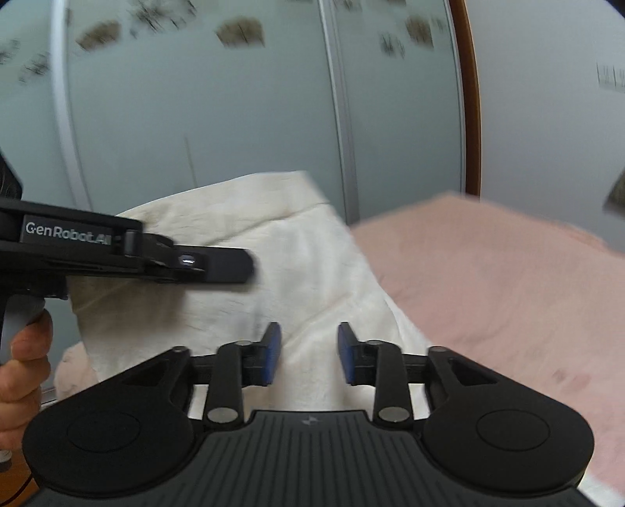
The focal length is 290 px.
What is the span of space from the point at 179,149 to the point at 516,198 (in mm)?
1433

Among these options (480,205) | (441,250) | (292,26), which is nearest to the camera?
(441,250)

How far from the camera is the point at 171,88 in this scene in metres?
0.593

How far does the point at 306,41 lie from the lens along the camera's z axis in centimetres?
70.3

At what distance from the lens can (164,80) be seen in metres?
0.573

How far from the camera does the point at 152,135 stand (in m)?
0.622

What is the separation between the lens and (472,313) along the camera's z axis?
0.912ft

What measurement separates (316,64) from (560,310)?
88.4cm

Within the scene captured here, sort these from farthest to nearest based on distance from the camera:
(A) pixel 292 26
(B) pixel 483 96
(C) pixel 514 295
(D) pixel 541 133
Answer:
(B) pixel 483 96 > (D) pixel 541 133 > (A) pixel 292 26 > (C) pixel 514 295

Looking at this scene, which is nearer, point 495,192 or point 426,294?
point 426,294

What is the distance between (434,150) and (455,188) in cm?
26.8

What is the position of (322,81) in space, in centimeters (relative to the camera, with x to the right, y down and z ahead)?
(2.9, -56.2, 78.2)

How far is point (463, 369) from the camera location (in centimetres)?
7.4

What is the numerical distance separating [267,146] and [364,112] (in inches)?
14.75

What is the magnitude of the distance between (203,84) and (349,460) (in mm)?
829

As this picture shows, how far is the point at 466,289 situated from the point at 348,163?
0.723 meters

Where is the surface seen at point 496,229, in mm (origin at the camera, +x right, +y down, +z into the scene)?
(317, -55, 429)

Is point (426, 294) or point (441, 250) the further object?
point (441, 250)

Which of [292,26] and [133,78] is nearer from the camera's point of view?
[133,78]

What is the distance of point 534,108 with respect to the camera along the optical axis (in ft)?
2.851

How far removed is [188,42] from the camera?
55.4 cm

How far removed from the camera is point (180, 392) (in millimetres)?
67

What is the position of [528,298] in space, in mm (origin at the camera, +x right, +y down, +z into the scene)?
(272, 47, 291)
